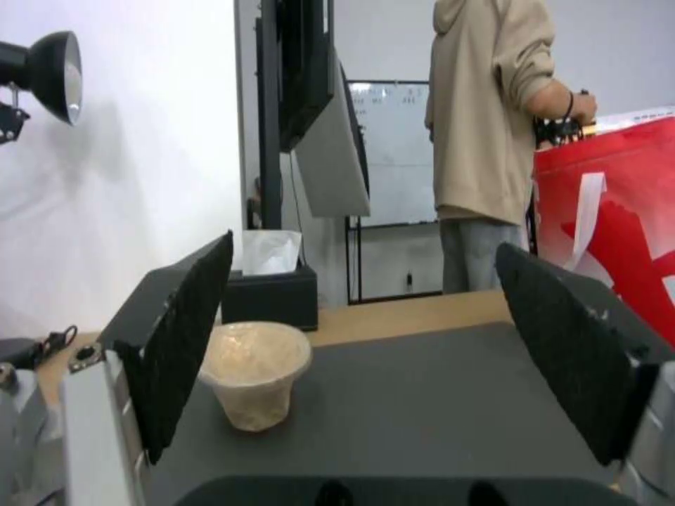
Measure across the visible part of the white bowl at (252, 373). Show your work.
True size: about 15.0 cm
Opposite edges: (236, 427), (268, 323)
Size in pixels = sqrt((268 - 236)^2 + (427 - 323)^2) = 109 px
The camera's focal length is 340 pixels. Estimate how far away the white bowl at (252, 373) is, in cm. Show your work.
Depth = focal length * true size / size in pixels = 340 * 15.0 / 109 = 46.8 cm
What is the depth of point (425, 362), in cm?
57.4
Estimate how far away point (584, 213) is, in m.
0.482
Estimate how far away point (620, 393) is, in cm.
7.7
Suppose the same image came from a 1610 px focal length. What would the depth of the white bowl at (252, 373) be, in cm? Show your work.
Depth = focal length * true size / size in pixels = 1610 * 15.0 / 109 = 221.6 cm
